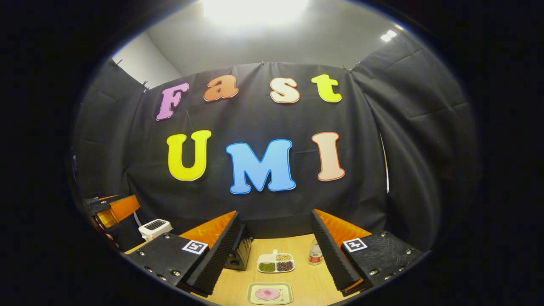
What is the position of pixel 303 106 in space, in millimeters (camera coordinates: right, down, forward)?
(173, -311, 703)

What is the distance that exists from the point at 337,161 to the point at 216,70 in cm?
107.7

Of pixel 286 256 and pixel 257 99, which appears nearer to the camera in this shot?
pixel 286 256

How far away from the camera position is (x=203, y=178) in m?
0.665

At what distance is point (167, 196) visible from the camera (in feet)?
2.041

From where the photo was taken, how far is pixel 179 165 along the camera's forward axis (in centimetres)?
66.3

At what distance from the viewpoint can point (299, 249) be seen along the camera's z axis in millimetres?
518

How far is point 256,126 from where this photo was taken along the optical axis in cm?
69.2

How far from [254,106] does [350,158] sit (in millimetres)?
629

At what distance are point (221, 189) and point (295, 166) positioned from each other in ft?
1.345

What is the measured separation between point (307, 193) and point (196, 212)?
0.653 meters

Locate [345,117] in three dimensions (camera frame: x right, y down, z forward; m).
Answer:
(0.429, -0.256, 0.688)

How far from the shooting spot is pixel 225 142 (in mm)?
683

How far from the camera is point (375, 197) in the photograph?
1.925 feet

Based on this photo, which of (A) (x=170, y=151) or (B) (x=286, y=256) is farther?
(A) (x=170, y=151)

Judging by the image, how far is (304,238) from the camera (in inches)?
24.34

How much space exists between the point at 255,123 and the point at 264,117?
62mm

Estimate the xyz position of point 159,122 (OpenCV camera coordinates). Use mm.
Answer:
(-782, -260, 662)

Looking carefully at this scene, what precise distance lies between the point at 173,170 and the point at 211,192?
302 millimetres

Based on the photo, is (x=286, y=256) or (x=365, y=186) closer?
(x=286, y=256)

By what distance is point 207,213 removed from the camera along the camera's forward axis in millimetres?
650
